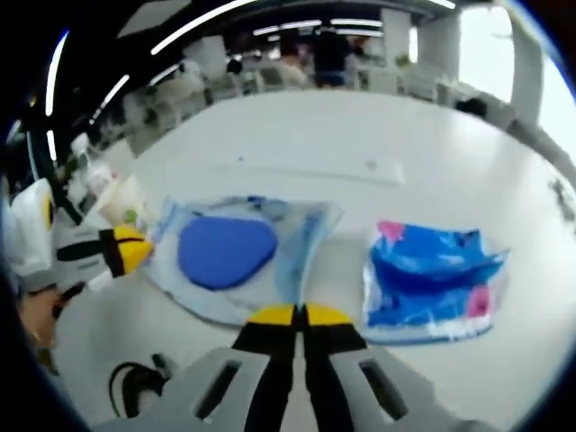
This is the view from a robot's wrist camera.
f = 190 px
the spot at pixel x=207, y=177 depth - 27.3 cm
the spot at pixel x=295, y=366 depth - 10.1 cm
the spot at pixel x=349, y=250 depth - 15.9 cm
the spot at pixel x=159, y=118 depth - 203.4 cm
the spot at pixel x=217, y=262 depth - 15.2 cm
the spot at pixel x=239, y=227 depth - 17.6 cm
